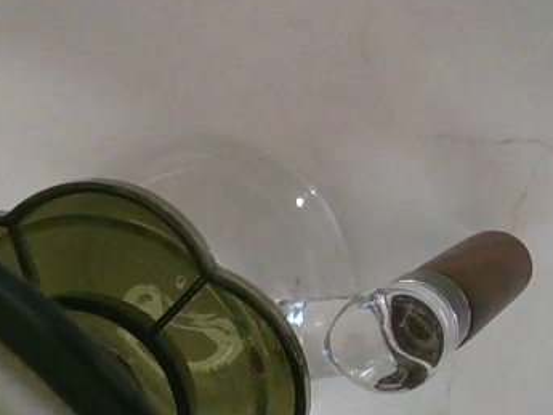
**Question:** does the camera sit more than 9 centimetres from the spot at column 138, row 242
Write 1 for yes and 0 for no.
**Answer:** 1

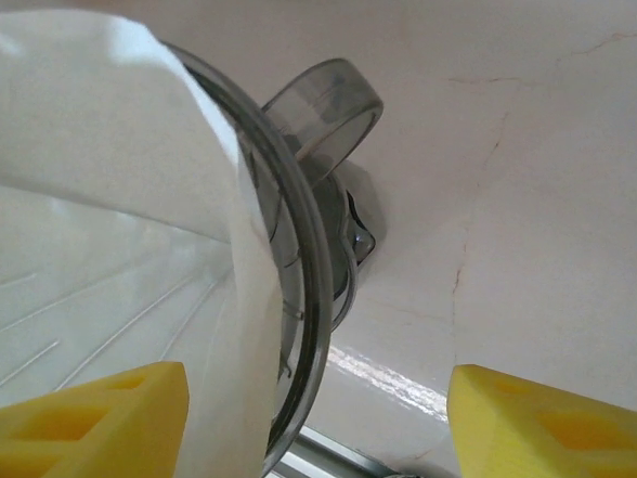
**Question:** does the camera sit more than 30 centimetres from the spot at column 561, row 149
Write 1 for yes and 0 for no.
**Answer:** 0

